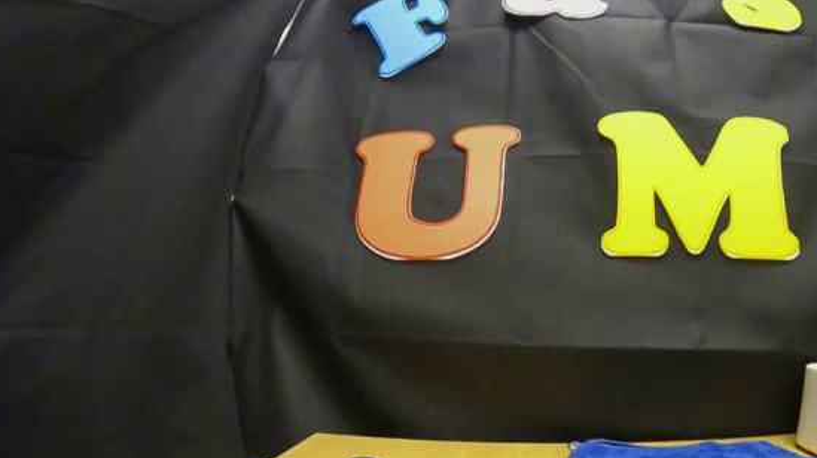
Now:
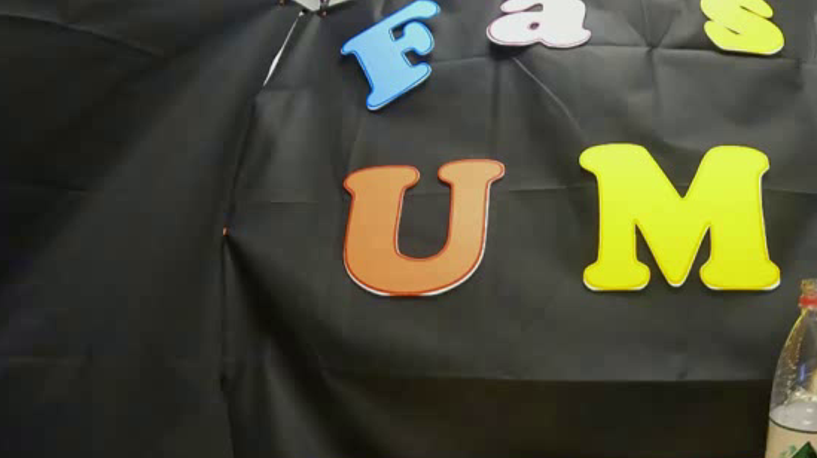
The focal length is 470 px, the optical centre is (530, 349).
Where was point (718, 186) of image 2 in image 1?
[737, 156]
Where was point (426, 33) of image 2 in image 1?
[440, 3]
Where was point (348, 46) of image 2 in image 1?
[360, 17]
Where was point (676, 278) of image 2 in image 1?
[695, 246]
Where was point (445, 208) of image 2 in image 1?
[460, 173]
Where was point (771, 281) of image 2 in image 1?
[791, 252]
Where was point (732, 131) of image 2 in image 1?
[751, 103]
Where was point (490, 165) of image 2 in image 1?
[506, 131]
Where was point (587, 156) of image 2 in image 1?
[605, 123]
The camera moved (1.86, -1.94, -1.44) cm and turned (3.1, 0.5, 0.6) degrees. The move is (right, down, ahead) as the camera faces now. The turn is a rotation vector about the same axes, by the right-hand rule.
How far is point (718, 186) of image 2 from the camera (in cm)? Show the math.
In image 1: (737, 156)
Lens distortion: too large to triangulate
Estimated depth ≈ 67.0 cm
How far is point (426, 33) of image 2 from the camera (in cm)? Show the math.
In image 1: (440, 3)
Lens distortion: too large to triangulate
Estimated depth ≈ 76.9 cm
